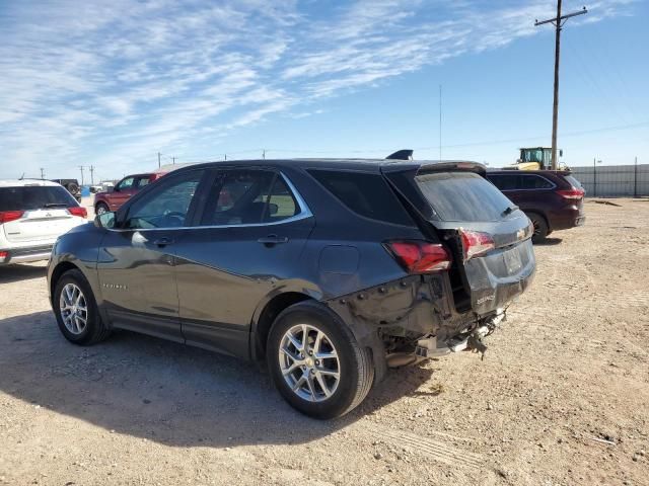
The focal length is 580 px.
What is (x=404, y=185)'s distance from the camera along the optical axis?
3762 mm

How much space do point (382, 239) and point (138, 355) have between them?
293cm

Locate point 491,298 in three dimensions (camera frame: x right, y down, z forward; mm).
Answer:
(1102, 365, 3801)

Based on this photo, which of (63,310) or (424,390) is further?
(63,310)

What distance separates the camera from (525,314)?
6617mm

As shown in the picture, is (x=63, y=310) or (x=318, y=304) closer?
(x=318, y=304)

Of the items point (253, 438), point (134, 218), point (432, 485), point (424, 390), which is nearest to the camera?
point (432, 485)

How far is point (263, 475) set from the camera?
3266mm

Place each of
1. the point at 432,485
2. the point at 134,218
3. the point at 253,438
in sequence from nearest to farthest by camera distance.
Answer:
the point at 432,485, the point at 253,438, the point at 134,218

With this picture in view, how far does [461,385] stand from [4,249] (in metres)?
7.63

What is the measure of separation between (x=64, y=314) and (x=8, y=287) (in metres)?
3.89

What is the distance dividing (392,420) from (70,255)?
11.8 feet

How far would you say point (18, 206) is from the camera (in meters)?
9.36

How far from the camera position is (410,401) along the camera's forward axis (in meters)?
4.24

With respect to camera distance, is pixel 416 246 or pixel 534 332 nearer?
pixel 416 246

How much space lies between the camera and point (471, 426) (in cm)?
381

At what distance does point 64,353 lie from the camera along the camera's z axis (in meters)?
5.46

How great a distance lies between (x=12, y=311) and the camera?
7172 millimetres

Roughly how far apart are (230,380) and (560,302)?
14.5 feet

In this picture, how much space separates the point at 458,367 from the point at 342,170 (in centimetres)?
206

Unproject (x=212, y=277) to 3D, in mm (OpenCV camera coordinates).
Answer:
(-856, 267, 4395)

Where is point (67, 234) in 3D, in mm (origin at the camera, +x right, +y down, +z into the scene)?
(-2614, -88, 5852)

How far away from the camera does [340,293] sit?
3.71 meters
